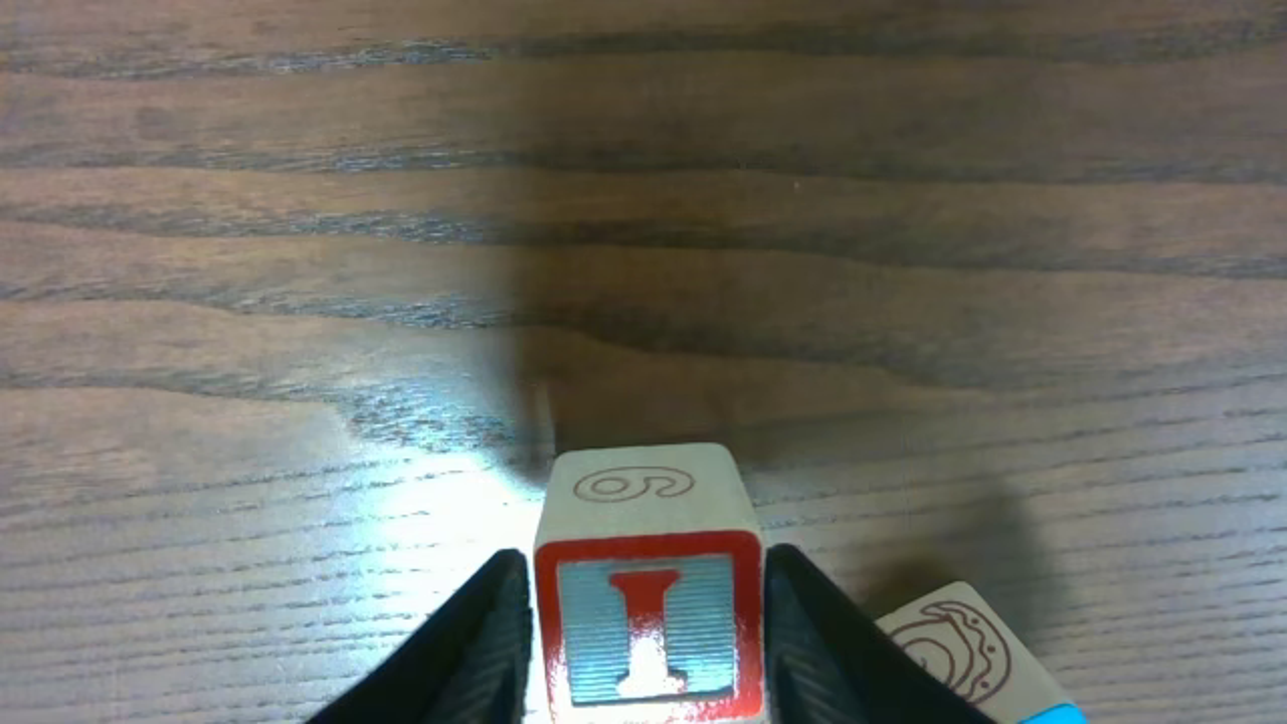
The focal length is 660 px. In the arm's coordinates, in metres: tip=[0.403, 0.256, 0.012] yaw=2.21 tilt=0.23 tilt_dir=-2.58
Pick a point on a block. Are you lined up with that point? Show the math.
Block: at (650, 550)
Spot straight below the gripper: (635, 598)
Error right in the image ≈ 0.001 m
Error up in the image ≈ 0.013 m
Image right, in the arm's axes = (cos(yaw), sin(yaw)) = (cos(2.21), sin(2.21)) = (-0.597, 0.803)
Image up, in the arm's axes = (-sin(yaw), cos(yaw)) = (-0.803, -0.597)
Move = error right · image right + error up · image up = 0.001 · (-0.597, 0.803) + 0.013 · (-0.803, -0.597) = (-0.011, -0.007) m
Goal = tip + move = (0.403, 0.256) + (-0.011, -0.007) = (0.392, 0.249) m
Distance to move = √((-0.011)² + (-0.007)²) = 0.013 m
Lined up (within 0.02 m)? 0.013 < 0.02, so yes
